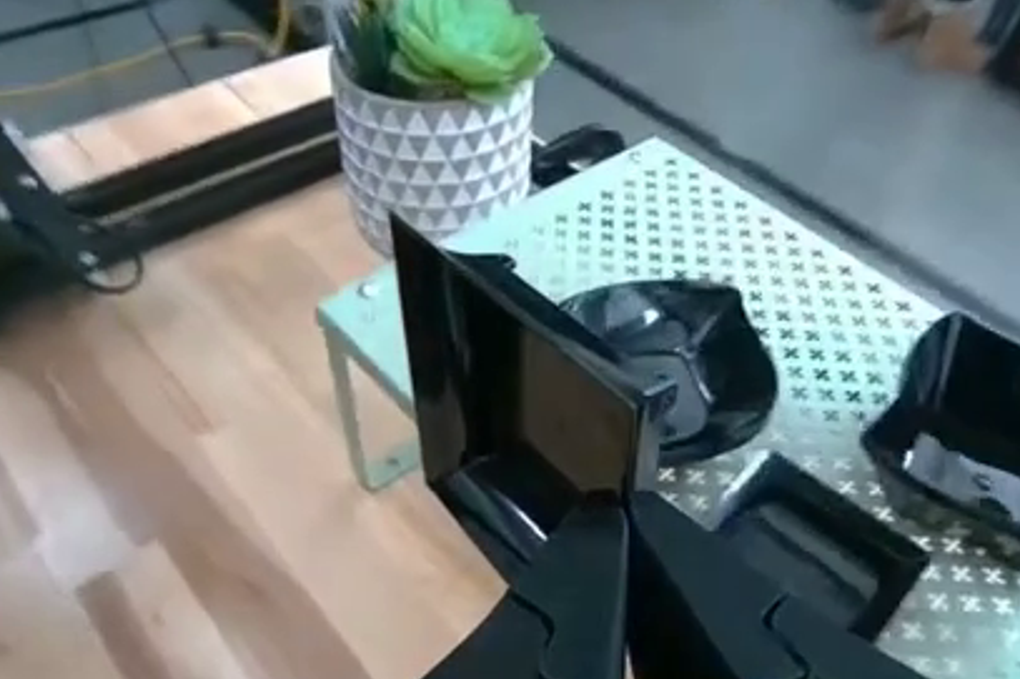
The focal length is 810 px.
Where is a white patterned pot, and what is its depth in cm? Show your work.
Pixel: (434, 154)
Edge pixels: (344, 158), (527, 163)
Apparent span = √((527 - 344)² + (163 - 158)²) = 183 px
True span ≈ 11.9 cm
Distance = focal length · true span / apparent span = 810 · 11.9 / 183 = 52.7 cm
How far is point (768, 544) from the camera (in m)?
0.263
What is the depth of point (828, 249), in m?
0.393
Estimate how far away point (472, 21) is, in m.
0.481
